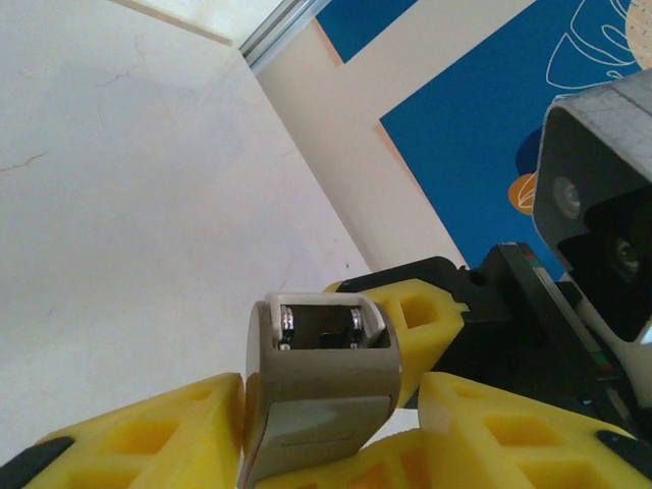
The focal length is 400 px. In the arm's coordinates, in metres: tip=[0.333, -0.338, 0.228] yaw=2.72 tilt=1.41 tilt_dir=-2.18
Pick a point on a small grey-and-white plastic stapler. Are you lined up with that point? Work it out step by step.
Small grey-and-white plastic stapler: at (321, 392)
Where the gripper would land if lowered vertically: below the picture
Error right in the picture ≈ -0.015 m
Error up in the picture ≈ -0.011 m (measured parallel to the ground, though from here the point appears above the landing spot)
Picture right, in the arm's axes = (cos(yaw), sin(yaw)) = (cos(2.72), sin(2.72)) = (-0.912, 0.409)
Picture up, in the arm's axes = (-sin(yaw), cos(yaw)) = (-0.409, -0.912)
Move = error right · picture right + error up · picture up = -0.015 · (-0.912, 0.409) + (-0.011) · (-0.409, -0.912) = (0.018, 0.004) m
Goal = tip + move = (0.333, -0.338) + (0.018, 0.004) = (0.351, -0.334) m
Distance to move = √(0.018² + 0.004²) = 0.018 m
Lined up (within 0.02 m)? 0.018 < 0.02, so yes
